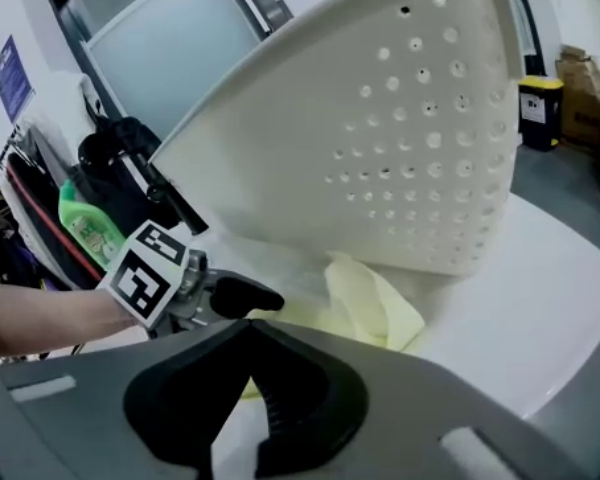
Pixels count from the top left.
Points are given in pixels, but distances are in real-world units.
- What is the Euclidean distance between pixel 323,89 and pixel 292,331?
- about 4.3 in
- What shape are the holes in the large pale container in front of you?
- The holes are round.
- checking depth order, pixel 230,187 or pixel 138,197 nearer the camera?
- pixel 230,187
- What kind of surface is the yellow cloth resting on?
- A smooth white tabletop.
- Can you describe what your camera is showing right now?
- A white perforated basket is tilted up over a white table with a yellow cloth on it, while a hand-held gripper with black-and-white markers reaches in from the left and clothes and a green bottle are visible behind.
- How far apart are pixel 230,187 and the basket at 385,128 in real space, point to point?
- about 5.2 in
